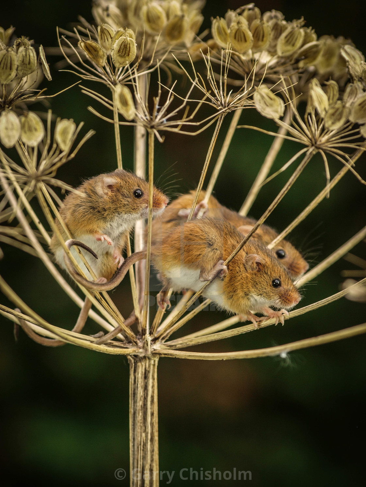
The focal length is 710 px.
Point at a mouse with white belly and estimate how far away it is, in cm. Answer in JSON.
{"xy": [233, 279], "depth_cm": 23.8}
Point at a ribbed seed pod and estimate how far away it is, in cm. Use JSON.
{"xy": [317, 98], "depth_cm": 20.7}
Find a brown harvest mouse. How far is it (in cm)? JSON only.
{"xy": [237, 220], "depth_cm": 29.4}
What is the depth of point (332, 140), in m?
0.210
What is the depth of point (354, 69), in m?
0.227
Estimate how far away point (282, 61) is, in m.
0.255
